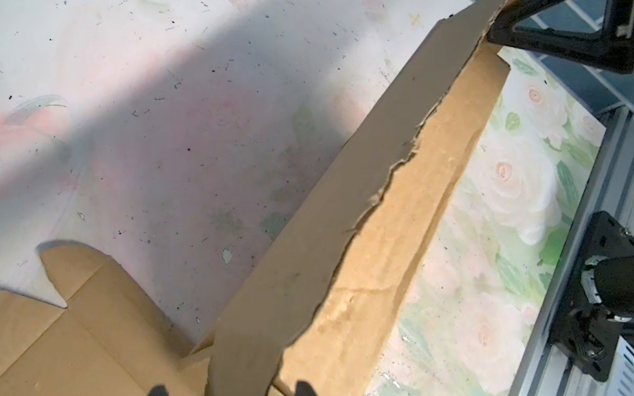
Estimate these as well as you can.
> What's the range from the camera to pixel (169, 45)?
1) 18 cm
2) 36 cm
2
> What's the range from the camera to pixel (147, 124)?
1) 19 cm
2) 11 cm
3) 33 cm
3
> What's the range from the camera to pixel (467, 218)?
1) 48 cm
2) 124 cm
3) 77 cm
1
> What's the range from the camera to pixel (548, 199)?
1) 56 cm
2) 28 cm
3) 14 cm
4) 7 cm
1
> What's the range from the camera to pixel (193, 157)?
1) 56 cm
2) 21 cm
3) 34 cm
3
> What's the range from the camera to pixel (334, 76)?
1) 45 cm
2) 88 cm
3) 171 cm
1
